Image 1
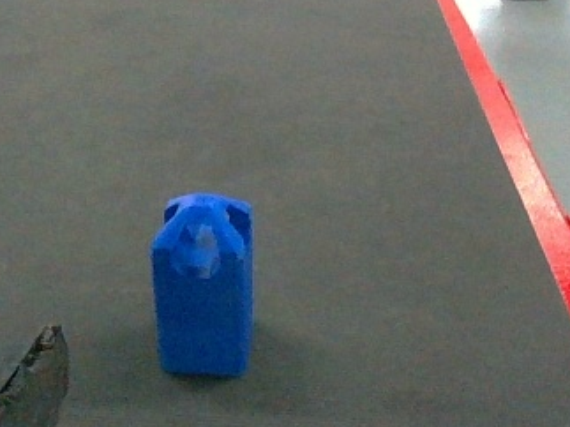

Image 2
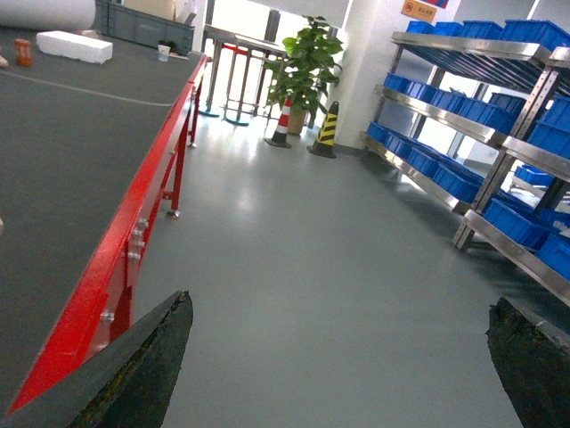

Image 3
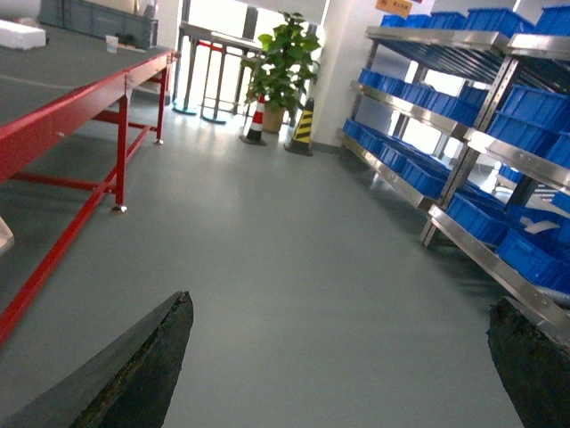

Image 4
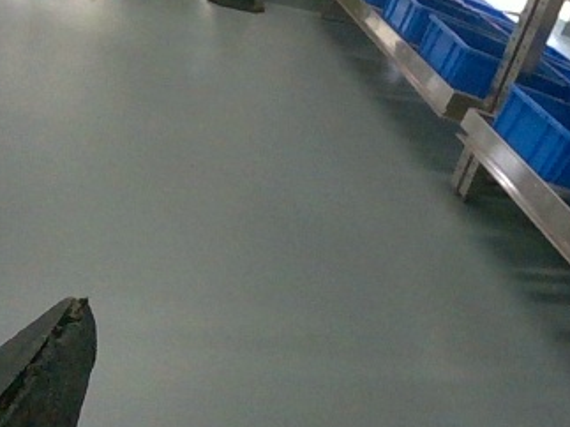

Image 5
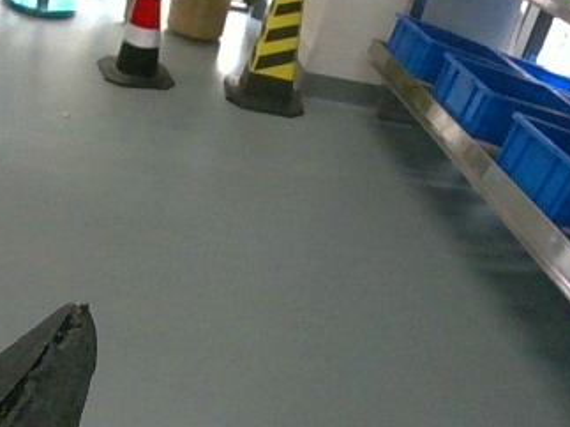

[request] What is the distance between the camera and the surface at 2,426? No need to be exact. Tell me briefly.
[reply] 8 cm.
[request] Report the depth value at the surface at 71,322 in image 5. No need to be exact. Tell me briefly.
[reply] Around 9 cm.
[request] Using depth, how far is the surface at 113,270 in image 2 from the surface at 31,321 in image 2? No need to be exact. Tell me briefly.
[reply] Around 12 cm.
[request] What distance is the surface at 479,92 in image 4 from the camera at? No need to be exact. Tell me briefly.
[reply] Maybe 251 cm.
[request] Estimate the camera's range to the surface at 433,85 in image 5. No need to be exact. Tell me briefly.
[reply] Close to 258 cm.
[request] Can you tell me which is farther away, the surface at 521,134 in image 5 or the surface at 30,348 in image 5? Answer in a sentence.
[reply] The surface at 521,134 in image 5 lies farther out.
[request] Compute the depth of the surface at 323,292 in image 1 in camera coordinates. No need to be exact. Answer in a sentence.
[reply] It's roughly 44 cm from the lens.
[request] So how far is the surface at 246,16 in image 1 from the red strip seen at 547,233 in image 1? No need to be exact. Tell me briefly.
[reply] Somewhere around 55 cm.
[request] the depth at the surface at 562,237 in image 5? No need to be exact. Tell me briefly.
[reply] Looks like 176 cm.
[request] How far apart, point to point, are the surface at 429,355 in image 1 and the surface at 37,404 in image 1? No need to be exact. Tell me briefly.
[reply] Straight line: 33 cm.
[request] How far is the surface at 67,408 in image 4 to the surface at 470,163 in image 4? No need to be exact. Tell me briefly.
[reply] Roughly 254 cm.
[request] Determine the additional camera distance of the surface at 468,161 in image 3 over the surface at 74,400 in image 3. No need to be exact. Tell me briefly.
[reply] Around 235 cm deeper.
